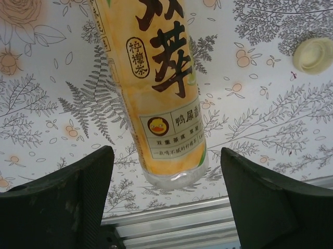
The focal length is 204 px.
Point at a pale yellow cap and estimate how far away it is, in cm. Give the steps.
Position in the image: (312, 54)
Edge pixels: (312, 38), (312, 74)
Size in the image = 74 − 38 = 36 px
Actual size ≈ 3.1 cm
Depth = focal length × actual size / size in the image = 204 × 3.1 / 36 = 17.6 cm
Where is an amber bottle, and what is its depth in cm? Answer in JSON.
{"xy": [161, 88], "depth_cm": 13.1}
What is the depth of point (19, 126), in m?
0.209
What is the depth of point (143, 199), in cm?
25.7
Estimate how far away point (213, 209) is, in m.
0.269
